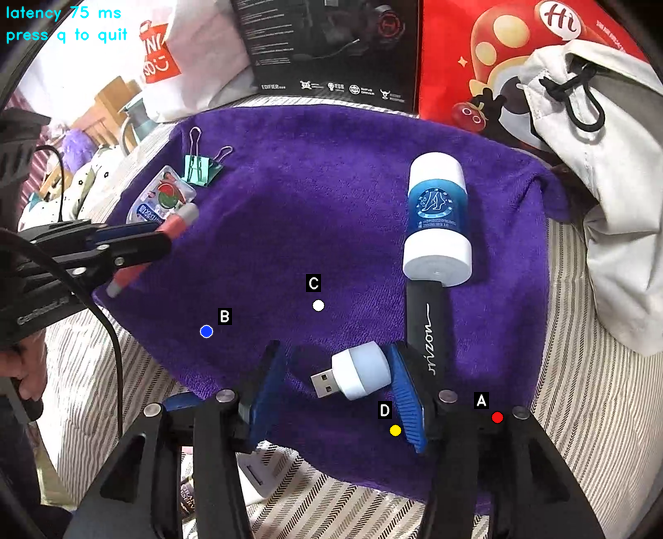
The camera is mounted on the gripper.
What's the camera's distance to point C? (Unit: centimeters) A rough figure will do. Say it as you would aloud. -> Fourteen centimetres
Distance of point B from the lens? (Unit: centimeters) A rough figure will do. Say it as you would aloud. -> Fourteen centimetres
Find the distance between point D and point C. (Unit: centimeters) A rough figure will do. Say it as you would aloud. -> Eight centimetres
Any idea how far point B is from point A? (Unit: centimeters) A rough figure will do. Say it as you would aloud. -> Sixteen centimetres
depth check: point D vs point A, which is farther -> Point D
